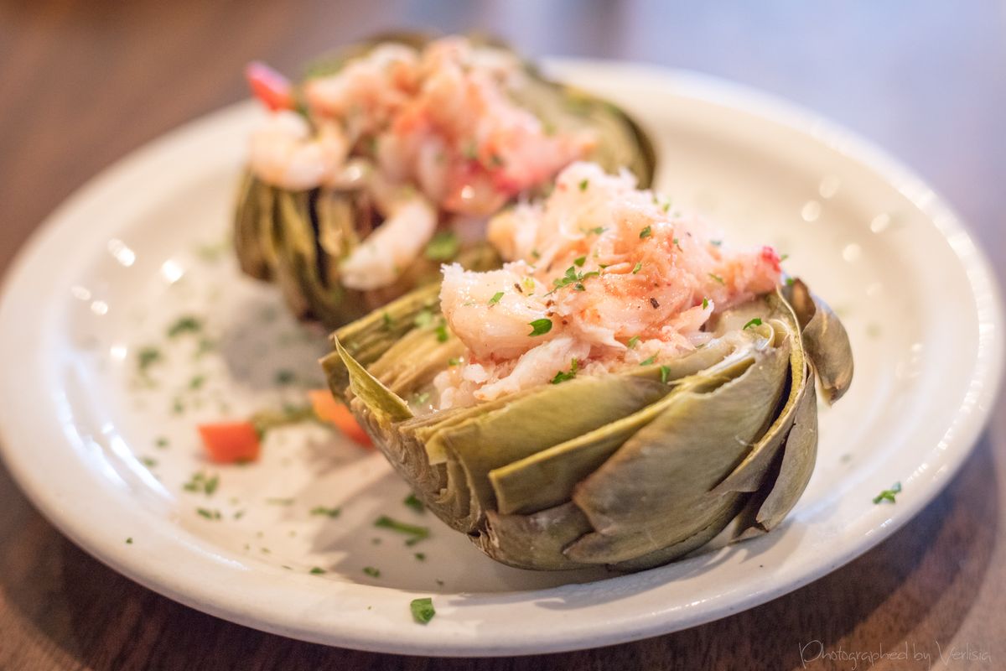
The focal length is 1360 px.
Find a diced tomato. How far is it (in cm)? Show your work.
Location: (338, 415)
Opposite edges: (308, 390), (371, 447)
Span in pixels = √((371 − 308)² + (447 − 390)²) = 85 px
Physical span ≈ 1.9 cm
Distance from the camera = focal length × physical span ÷ span in pixels = 1360 × 1.9 ÷ 85 = 30.4 cm
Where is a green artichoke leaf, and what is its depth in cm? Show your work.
Location: (598, 443)
Opposite edges: (499, 509), (746, 338)
Span in pixels = √((746 − 499)² + (509 − 338)²) = 300 px
Physical span ≈ 5.1 cm
Distance from the camera = focal length × physical span ÷ span in pixels = 1360 × 5.1 ÷ 300 = 23.1 cm
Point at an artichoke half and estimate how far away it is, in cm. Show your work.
Location: (604, 437)
Opposite edges: (374, 440), (813, 429)
Span in pixels = √((813 − 374)² + (440 − 429)²) = 439 px
Physical span ≈ 7.6 cm
Distance from the camera = focal length × physical span ÷ span in pixels = 1360 × 7.6 ÷ 439 = 23.5 cm
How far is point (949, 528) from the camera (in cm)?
27.4
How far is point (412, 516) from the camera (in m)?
0.287
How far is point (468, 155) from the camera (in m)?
0.318
